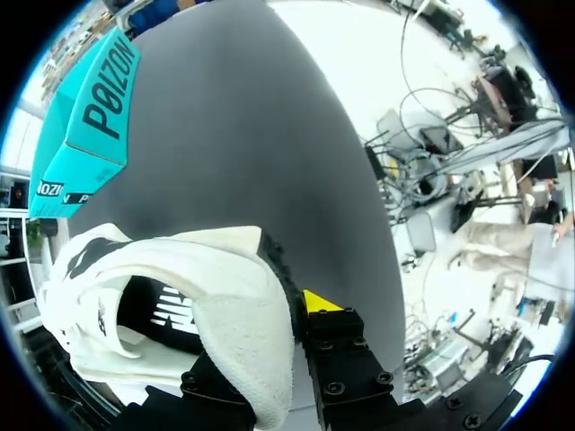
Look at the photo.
Q1. depth of point (159, 101)
A: 25.2 cm
B: 139.5 cm
C: 44.6 cm
D: 78.9 cm
A1. A

Q2. Which of point (215, 136) and point (417, 209) is at the front, depth-wise?
A: point (417, 209)
B: point (215, 136)
A2. B

Q3. Distance between point (201, 126) and point (417, 209) please
A: 56.3 cm
B: 104.4 cm
C: 16.4 cm
D: 30.4 cm
A3. B

Q4. Compare point (320, 356) with point (189, 162): which one is closer to the camera?
A: point (320, 356)
B: point (189, 162)
A4. A

Q5. Need depth of point (343, 342) from the camera.
A: 6.9 cm
B: 30.9 cm
C: 11.4 cm
D: 18.7 cm
A5. A

Q6. how far away is point (201, 126) from the camera in this shot
A: 25.7 cm
B: 14.2 cm
A6. A

Q7. Between point (189, 162) and point (215, 136), how far is it?
A: 51.4 cm
B: 24.7 cm
C: 5.7 cm
D: 11.9 cm
A7. C

